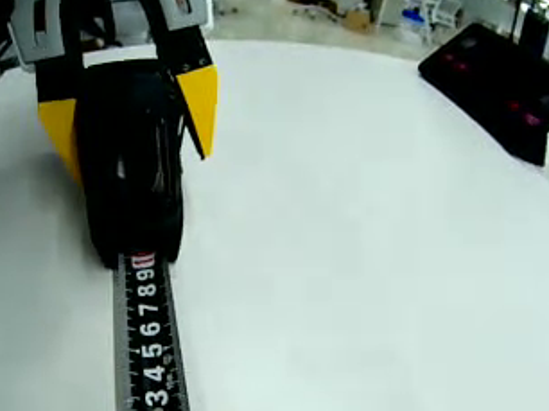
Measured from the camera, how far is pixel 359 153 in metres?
0.276

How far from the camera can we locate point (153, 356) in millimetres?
131

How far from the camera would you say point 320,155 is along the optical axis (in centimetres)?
26.6

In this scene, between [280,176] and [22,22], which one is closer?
[22,22]

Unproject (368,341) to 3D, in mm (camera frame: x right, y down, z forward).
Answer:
(45, 58, 160)

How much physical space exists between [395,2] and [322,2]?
0.872 m

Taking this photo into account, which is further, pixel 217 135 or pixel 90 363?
pixel 217 135

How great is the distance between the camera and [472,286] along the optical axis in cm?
19.8

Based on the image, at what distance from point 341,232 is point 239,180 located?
0.069 metres

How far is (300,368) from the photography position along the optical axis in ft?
0.474

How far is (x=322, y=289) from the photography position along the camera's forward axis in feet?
0.580

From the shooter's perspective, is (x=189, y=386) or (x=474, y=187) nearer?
(x=189, y=386)

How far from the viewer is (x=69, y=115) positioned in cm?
16.7

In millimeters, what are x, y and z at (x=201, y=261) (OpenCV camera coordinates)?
(-35, 27, 178)

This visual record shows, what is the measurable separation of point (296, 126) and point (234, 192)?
0.100m

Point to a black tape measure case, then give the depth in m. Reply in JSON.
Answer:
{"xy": [131, 173], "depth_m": 0.161}

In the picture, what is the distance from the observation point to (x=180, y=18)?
0.169m

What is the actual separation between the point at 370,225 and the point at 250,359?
0.364 feet
